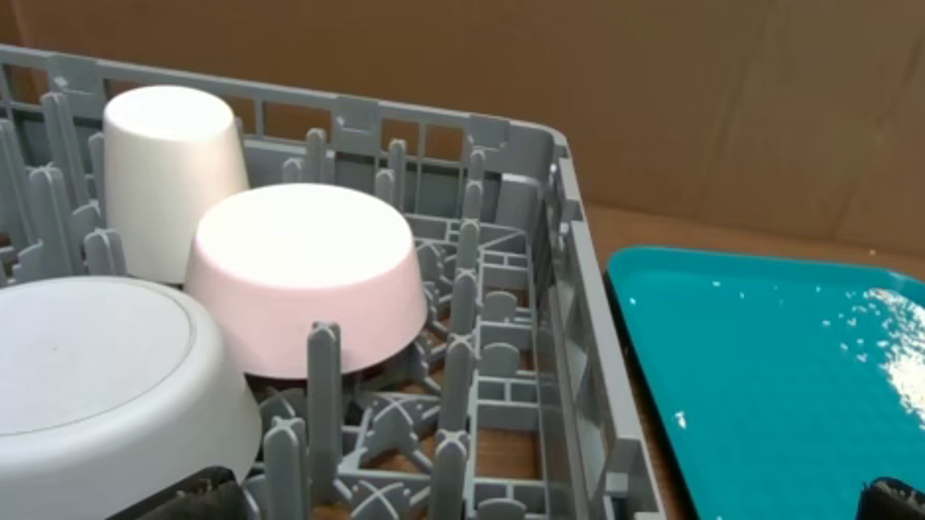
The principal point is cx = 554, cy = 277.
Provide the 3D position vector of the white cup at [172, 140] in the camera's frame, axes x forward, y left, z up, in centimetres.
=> (30.0, 17.9, 6.4)
